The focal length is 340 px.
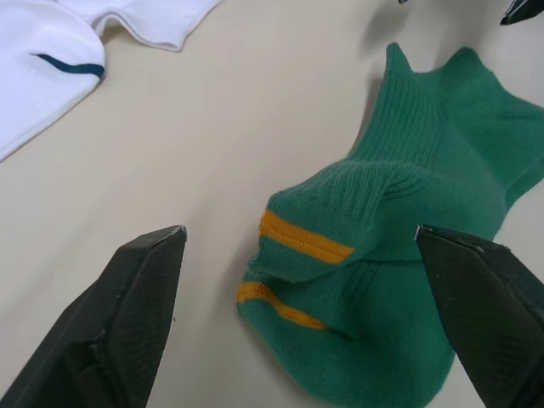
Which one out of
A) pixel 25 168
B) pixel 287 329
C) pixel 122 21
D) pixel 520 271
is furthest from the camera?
pixel 122 21

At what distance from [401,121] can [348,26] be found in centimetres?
11.2

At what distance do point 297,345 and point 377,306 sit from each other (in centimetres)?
3.5

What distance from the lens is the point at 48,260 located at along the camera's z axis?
14.3 centimetres

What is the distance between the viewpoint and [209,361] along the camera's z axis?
0.387 ft

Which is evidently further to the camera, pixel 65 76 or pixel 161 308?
pixel 65 76

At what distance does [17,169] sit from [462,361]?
0.660 ft

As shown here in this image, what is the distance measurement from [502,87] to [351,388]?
0.672 ft

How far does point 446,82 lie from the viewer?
21.0 cm

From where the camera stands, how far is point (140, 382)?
66 mm

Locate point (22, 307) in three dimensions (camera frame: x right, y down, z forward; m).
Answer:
(-0.099, 0.042, 0.132)

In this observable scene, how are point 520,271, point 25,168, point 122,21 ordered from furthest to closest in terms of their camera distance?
point 122,21 → point 25,168 → point 520,271

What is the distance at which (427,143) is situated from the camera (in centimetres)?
17.8

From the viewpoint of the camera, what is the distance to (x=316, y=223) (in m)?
0.114

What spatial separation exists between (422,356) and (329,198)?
6.8 centimetres

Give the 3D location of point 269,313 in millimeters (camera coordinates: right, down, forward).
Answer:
(-1, 41, 124)

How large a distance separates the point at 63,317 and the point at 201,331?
2.81 inches

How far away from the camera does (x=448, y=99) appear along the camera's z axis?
0.201 m

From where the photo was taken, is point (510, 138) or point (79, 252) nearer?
point (79, 252)

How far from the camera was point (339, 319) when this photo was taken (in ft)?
0.416

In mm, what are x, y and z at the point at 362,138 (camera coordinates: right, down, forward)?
(48, -33, 178)

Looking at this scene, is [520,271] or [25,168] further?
[25,168]

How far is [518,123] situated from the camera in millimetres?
193
